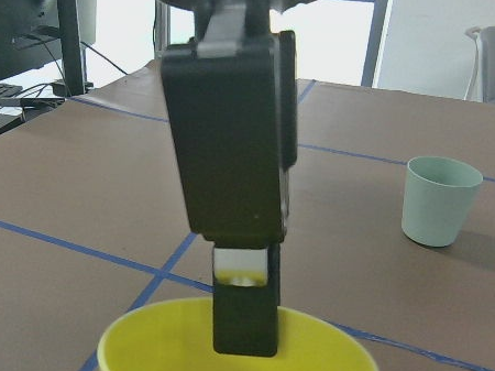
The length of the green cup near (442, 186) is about 0.102 meters.
